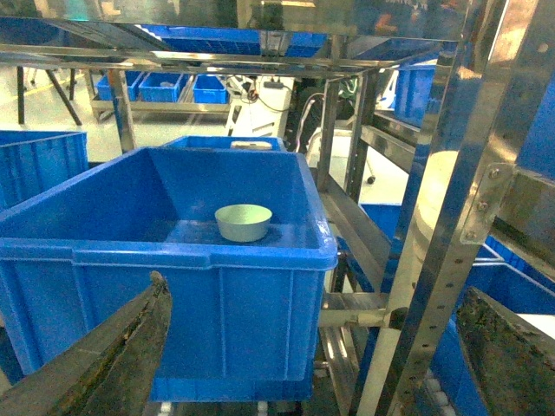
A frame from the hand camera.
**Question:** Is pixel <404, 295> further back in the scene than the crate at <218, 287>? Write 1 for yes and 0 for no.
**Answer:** 1

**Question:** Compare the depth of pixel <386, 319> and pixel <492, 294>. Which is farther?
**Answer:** Pixel <492, 294>

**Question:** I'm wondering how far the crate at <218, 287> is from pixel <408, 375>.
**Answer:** 0.538 m

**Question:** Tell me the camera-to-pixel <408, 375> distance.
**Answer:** 0.685 m

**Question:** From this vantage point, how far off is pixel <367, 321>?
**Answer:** 0.541 m

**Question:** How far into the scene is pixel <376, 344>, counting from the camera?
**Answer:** 0.584 m

